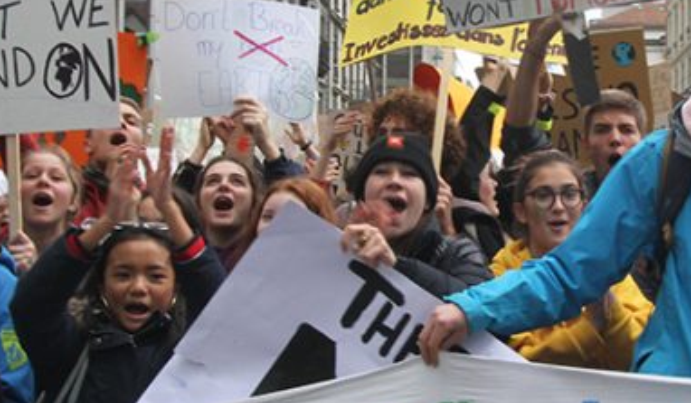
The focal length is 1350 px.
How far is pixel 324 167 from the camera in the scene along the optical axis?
20.8 ft

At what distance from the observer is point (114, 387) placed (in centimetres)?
341

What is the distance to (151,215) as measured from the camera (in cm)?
455

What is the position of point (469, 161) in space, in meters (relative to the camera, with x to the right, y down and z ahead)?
(0.54, -0.17, 5.83)

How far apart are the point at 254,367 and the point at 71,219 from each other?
2.05 m

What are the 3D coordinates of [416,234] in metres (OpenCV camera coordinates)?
(0.21, 0.09, 3.88)

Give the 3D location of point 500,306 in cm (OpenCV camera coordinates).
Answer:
(34, 23, 291)

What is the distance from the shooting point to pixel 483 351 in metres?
3.00

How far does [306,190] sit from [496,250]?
124 centimetres

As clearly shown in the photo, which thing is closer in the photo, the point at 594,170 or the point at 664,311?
the point at 664,311

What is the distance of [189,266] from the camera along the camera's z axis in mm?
3539

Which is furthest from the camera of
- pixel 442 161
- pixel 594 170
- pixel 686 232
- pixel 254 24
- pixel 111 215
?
pixel 254 24

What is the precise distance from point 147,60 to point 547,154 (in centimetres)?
536

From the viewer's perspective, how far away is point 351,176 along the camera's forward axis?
4.11 m

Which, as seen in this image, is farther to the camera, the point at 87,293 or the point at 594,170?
the point at 594,170

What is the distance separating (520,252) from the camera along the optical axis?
399 centimetres

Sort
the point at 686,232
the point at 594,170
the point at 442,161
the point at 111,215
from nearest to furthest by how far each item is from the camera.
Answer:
1. the point at 686,232
2. the point at 111,215
3. the point at 594,170
4. the point at 442,161

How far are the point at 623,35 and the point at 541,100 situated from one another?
0.57 metres

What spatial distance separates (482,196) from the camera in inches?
223

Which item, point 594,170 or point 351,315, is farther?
point 594,170

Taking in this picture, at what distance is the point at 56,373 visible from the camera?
3436 millimetres

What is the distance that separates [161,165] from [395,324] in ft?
2.58

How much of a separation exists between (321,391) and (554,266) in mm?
598
